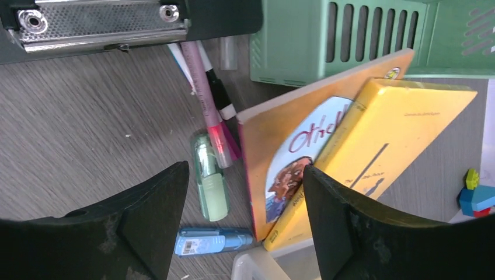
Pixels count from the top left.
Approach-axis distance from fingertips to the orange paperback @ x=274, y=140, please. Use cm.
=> ~2.4 centimeters
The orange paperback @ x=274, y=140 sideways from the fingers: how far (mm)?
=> 20 millimeters right
